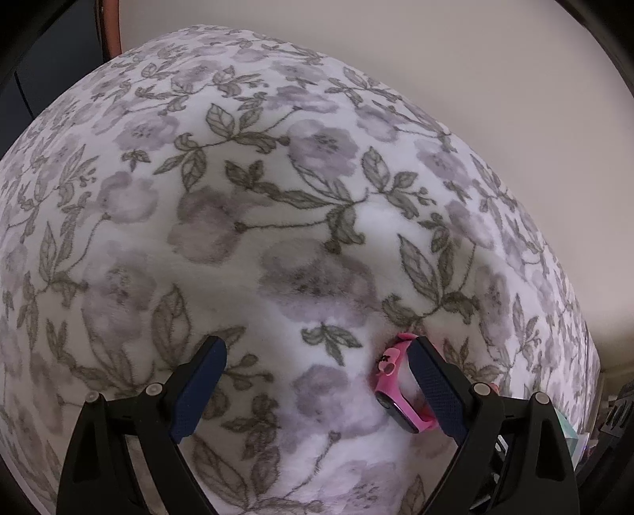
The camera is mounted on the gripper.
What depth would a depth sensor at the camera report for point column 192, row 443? 102 millimeters.
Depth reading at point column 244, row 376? 123 millimeters.
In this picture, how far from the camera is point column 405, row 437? 129 millimeters.
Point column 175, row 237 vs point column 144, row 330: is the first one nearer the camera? No.
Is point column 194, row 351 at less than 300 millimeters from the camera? Yes.
